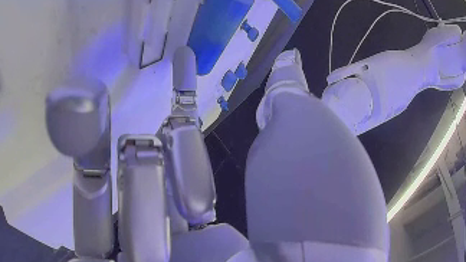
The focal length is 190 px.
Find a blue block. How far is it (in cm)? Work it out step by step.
Pixel: (219, 20)
Opposite edges: (197, 14), (237, 31)
Size in the image = √((237 − 197)² + (31 − 14)²) = 43 px
Real size ≈ 2.7 cm
Distance = focal length × real size / size in the image = 190 × 2.7 / 43 = 11.9 cm
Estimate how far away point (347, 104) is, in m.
0.30
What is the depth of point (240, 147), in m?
1.04
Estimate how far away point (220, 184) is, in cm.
96.8
